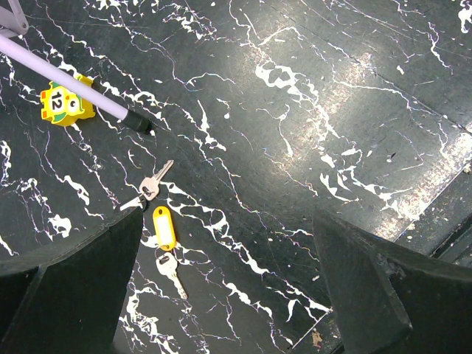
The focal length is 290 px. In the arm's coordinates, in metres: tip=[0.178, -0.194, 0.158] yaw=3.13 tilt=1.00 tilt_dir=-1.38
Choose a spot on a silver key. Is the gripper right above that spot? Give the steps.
Silver key: at (169, 269)
Going straight down, the gripper lands at: (272, 210)
Gap right in the image ~ -0.113 m
Gap up in the image ~ -0.065 m
Image right, in the arm's axes = (cos(yaw), sin(yaw)) = (cos(3.13), sin(3.13)) = (-1.000, 0.012)
Image up, in the arm's axes = (-sin(yaw), cos(yaw)) = (-0.012, -1.000)
Move = gap right * image right + gap up * image up = -0.113 * (-1.000, 0.012) + (-0.065) * (-0.012, -1.000) = (0.114, 0.064) m
New position = tip + move = (0.178, -0.194) + (0.114, 0.064) = (0.292, -0.130) m
Length of the move = sqrt(0.114**2 + 0.064**2) = 0.131 m
Lined up (within 0.02 m)? 0.131 >= 0.02, so no
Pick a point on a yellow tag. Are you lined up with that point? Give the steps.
Yellow tag: at (164, 226)
Going straight down, the gripper lands at: (272, 210)
Gap right in the image ~ -0.119 m
Gap up in the image ~ -0.018 m
Image right, in the arm's axes = (cos(yaw), sin(yaw)) = (cos(3.13), sin(3.13)) = (-1.000, 0.012)
Image up, in the arm's axes = (-sin(yaw), cos(yaw)) = (-0.012, -1.000)
Move = gap right * image right + gap up * image up = -0.119 * (-1.000, 0.012) + (-0.018) * (-0.012, -1.000) = (0.119, 0.017) m
New position = tip + move = (0.178, -0.194) + (0.119, 0.017) = (0.297, -0.177) m
Length of the move = sqrt(0.119**2 + 0.017**2) = 0.120 m
Lined up (within 0.02 m)? 0.120 >= 0.02, so no
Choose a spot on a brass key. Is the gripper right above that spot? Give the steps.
Brass key: at (149, 186)
Going straight down, the gripper lands at: (272, 210)
Gap right in the image ~ -0.139 m
Gap up in the image ~ 0.024 m
Image right, in the arm's axes = (cos(yaw), sin(yaw)) = (cos(3.13), sin(3.13)) = (-1.000, 0.012)
Image up, in the arm's axes = (-sin(yaw), cos(yaw)) = (-0.012, -1.000)
Move = gap right * image right + gap up * image up = -0.139 * (-1.000, 0.012) + 0.024 * (-0.012, -1.000) = (0.139, -0.026) m
New position = tip + move = (0.178, -0.194) + (0.139, -0.026) = (0.317, -0.220) m
Length of the move = sqrt(0.139**2 + (-0.026)**2) = 0.141 m
Lined up (within 0.02 m)? 0.141 >= 0.02, so no
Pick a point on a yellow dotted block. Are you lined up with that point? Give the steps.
Yellow dotted block: at (65, 103)
Going straight down, the gripper lands at: (272, 210)
Gap right in the image ~ -0.249 m
Gap up in the image ~ 0.127 m
Image right, in the arm's axes = (cos(yaw), sin(yaw)) = (cos(3.13), sin(3.13)) = (-1.000, 0.012)
Image up, in the arm's axes = (-sin(yaw), cos(yaw)) = (-0.012, -1.000)
Move = gap right * image right + gap up * image up = -0.249 * (-1.000, 0.012) + 0.127 * (-0.012, -1.000) = (0.247, -0.130) m
New position = tip + move = (0.178, -0.194) + (0.247, -0.130) = (0.425, -0.324) m
Length of the move = sqrt(0.247**2 + (-0.130)**2) = 0.279 m
Lined up (within 0.02 m)? 0.279 >= 0.02, so no
